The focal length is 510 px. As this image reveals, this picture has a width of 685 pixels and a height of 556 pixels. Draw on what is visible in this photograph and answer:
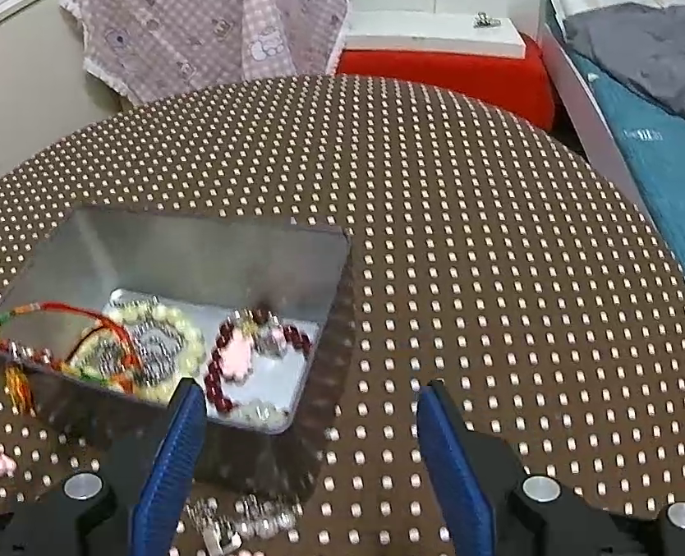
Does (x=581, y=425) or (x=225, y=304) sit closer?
(x=581, y=425)

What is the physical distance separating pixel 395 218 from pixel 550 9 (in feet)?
4.954

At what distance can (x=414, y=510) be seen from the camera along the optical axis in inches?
7.46

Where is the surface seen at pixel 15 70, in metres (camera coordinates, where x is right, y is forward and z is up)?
(-0.669, 0.822, 0.428)

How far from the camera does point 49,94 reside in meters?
0.943

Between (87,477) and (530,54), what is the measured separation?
162.4cm

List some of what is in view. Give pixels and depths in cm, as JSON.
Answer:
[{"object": "brown dotted desk", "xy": [475, 305], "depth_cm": 26.3}]

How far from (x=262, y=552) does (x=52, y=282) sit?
15.8cm

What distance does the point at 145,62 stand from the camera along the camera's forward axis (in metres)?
1.073

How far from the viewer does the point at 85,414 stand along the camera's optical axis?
17.9 cm

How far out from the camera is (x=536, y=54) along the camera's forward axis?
4.660ft

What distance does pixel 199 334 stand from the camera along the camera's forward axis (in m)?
0.247

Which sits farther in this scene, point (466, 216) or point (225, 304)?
point (466, 216)

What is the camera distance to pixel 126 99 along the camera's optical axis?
119.2cm

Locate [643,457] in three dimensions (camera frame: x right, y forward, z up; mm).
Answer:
(140, 195, -83)

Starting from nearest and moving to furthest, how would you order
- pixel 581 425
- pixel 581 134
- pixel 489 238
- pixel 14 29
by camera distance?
pixel 581 425 → pixel 489 238 → pixel 14 29 → pixel 581 134

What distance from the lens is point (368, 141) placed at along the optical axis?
375 millimetres

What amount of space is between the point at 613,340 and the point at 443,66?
4.290 feet
